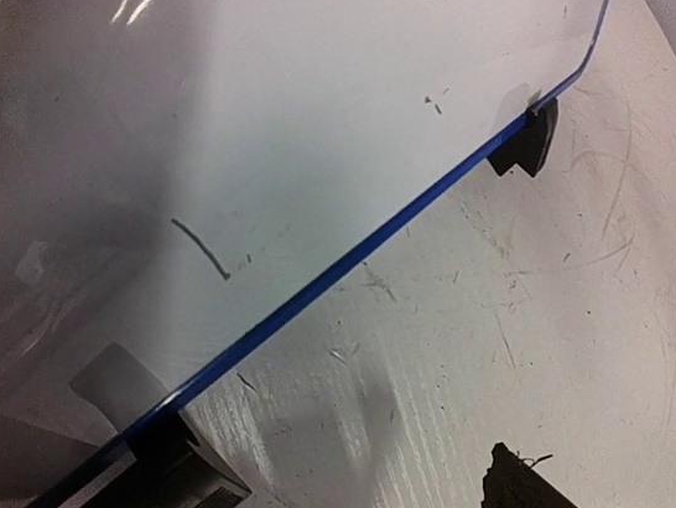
Estimate the camera's range to point [645, 50]. Report lengths in cm. Don't use digits.

Thirty-two centimetres

Estimate the camera's range to point [582, 279]. Report lengths in cm. Don't use digits.

Eighteen centimetres

Estimate the camera's range to point [614, 6]. Report lengths in cm. Don't use digits.

Thirty-one centimetres

Estimate the camera's range to point [612, 470]. Report lengths in cm. Don't use digits.

Seventeen centimetres

